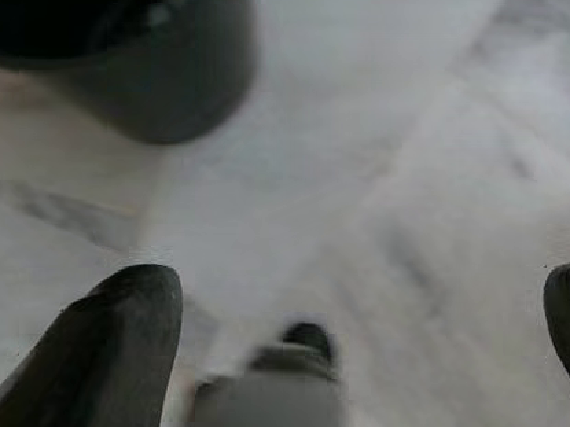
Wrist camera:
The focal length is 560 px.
| camera range to the spot at [379, 206] | 65.3cm |
| lens-to-spot at [499, 205] distance | 64.5cm |
| 3D distance between the spot at [379, 206] and the spot at [315, 190] | 7.8cm |
| depth of the spot at [125, 179] | 72.9cm |
| which nearer the spot at [268, 316] vs the spot at [46, 192] | the spot at [268, 316] |
| the spot at [158, 187] ↔ the spot at [499, 205] distance | 40.9cm |
| the spot at [158, 187] distance to camera | 70.0cm |
| distance from camera to the spot at [315, 190] | 65.9cm |
